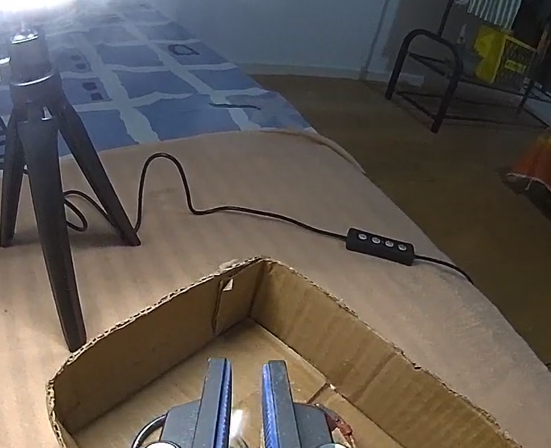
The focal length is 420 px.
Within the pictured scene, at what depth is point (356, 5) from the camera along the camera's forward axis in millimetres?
1746

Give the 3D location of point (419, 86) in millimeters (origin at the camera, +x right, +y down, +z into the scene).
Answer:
(803, -773, 2185)

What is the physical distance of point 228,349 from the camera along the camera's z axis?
0.900 ft

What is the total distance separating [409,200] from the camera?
47.03 inches

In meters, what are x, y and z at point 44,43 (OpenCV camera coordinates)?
(-0.126, -0.105, 0.196)

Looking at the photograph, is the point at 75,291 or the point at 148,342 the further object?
the point at 75,291

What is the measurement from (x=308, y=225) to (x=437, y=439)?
0.241 metres

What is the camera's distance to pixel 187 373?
25.3cm

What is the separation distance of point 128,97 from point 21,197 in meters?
0.294

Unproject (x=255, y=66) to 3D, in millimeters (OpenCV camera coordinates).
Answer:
(-78, -672, 1721)

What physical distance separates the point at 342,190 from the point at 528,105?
2.987 metres

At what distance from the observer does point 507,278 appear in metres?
1.011

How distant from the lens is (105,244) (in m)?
0.337

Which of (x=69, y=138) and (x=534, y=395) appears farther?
(x=534, y=395)

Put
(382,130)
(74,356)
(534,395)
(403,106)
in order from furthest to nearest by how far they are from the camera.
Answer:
1. (403,106)
2. (382,130)
3. (534,395)
4. (74,356)

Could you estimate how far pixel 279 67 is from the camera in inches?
70.19

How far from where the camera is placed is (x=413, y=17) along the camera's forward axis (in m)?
1.927

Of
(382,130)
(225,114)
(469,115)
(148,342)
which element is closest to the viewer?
(148,342)

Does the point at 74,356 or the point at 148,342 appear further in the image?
the point at 148,342

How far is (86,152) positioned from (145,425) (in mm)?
179

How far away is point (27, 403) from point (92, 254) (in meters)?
0.141

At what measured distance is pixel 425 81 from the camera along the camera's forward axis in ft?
7.293

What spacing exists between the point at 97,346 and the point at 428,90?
2327 mm
